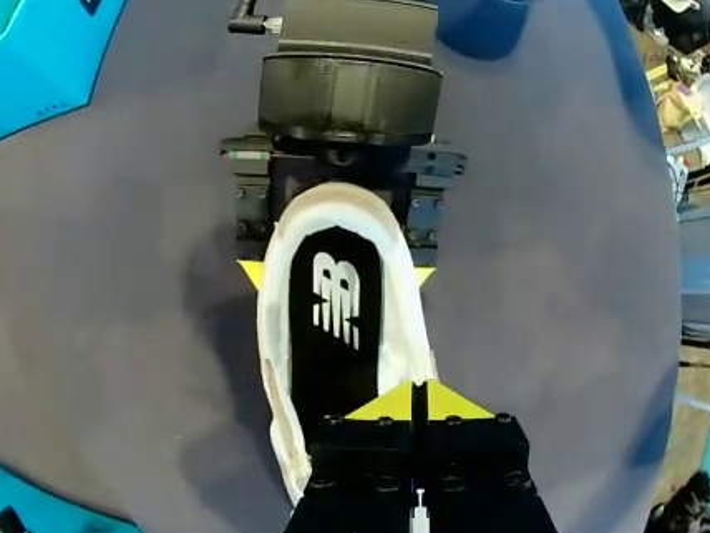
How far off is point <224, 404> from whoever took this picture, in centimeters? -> That's 24.8 cm.
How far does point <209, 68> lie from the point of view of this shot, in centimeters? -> Depth: 25.0 cm.
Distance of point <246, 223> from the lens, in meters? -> Point <246, 223> sits about 0.195 m away.
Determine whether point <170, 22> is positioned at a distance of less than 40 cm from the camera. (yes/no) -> yes
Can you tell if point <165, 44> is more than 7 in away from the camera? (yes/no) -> yes
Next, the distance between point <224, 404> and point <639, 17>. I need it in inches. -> Somewhere around 93.8 in.
